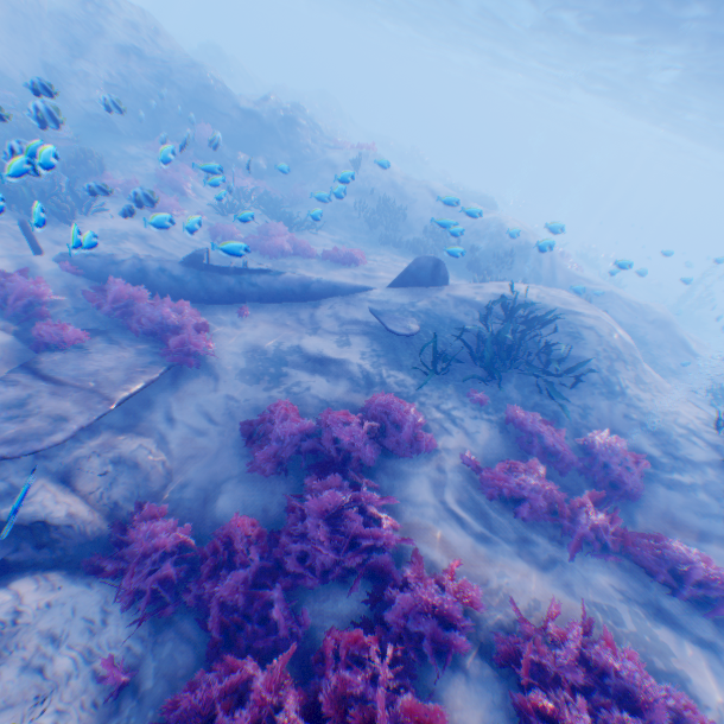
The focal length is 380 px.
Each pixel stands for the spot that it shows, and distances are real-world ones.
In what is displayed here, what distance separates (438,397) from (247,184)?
15981mm

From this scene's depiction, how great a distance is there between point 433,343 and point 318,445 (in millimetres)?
3333

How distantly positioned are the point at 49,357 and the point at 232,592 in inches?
217

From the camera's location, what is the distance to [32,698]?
431 centimetres

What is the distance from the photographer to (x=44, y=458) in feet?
20.7

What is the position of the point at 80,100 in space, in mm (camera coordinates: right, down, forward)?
(-11755, -10921, 15572)

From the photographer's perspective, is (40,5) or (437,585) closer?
(437,585)

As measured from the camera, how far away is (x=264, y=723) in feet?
12.6

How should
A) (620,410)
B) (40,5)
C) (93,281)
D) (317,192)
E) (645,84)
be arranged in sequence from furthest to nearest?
1. (645,84)
2. (40,5)
3. (317,192)
4. (93,281)
5. (620,410)

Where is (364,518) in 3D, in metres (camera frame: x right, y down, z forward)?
(0.04, 2.29, 5.62)

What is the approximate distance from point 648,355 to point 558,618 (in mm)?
13743

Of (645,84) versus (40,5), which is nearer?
(40,5)

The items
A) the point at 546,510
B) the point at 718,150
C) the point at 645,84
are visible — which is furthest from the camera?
the point at 718,150

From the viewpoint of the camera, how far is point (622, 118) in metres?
43.0

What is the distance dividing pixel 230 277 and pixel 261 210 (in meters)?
9.08

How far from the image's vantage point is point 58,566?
5630 millimetres

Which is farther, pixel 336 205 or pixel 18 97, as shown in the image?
pixel 336 205

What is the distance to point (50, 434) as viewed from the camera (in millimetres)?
5216

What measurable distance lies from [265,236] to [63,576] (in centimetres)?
1116

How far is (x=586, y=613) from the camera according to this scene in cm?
514

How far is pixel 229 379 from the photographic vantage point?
26.5 feet

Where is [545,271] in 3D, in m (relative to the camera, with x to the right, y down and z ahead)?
(8.30, -4.13, 17.16)

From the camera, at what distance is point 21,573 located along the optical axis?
18.0 ft
